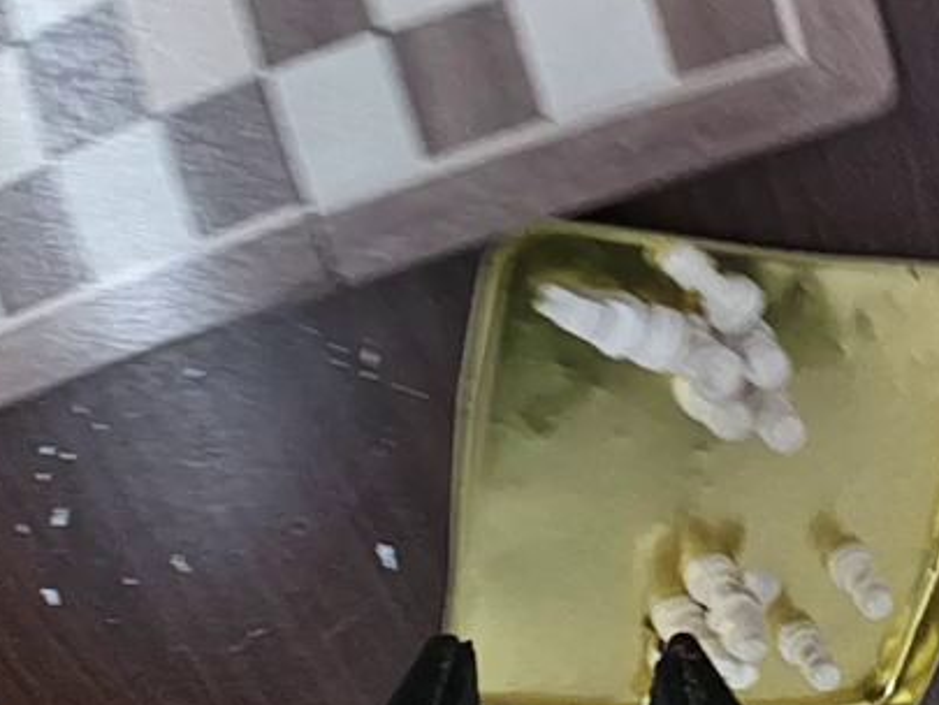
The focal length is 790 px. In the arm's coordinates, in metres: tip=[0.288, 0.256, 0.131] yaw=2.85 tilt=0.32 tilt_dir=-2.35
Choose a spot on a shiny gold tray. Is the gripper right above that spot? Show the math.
Shiny gold tray: at (583, 471)
Spot straight below the gripper: (494, 396)
Offset right in the image ≈ 0.024 m
Offset up in the image ≈ -0.025 m
Image right, in the arm's axes = (cos(yaw), sin(yaw)) = (cos(2.85), sin(2.85)) = (-0.958, 0.287)
Image up, in the arm's axes = (-sin(yaw), cos(yaw)) = (-0.287, -0.958)
Move = offset right × image right + offset up × image up = 0.024 × (-0.958, 0.287) + (-0.025) × (-0.287, -0.958) = (-0.016, 0.031) m
New position = tip + move = (0.288, 0.256) + (-0.016, 0.031) = (0.272, 0.287) m
Length of the move = √((-0.016)² + 0.031²) = 0.035 m
Lined up (within 0.02 m)? 0.035 ≥ 0.02, so no
